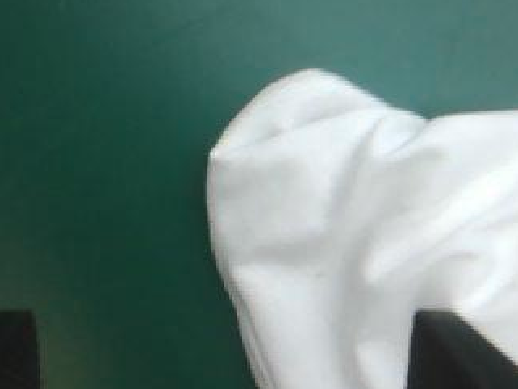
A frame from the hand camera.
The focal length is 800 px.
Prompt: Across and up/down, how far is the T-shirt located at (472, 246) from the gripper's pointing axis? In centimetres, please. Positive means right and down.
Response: (7.6, 4.0)

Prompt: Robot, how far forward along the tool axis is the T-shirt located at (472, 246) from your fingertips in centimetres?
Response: 11.7

